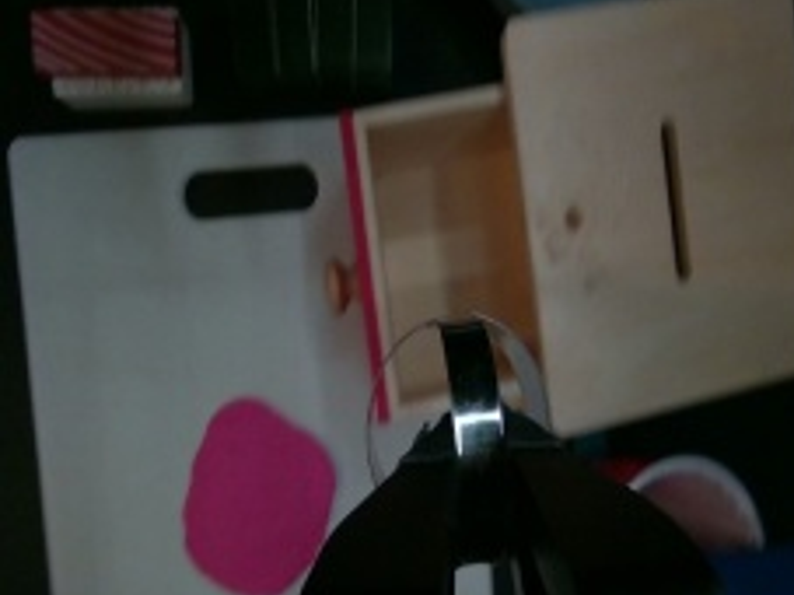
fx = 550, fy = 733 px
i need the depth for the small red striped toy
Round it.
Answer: approximately 31 cm
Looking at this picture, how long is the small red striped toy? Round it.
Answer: approximately 8 cm
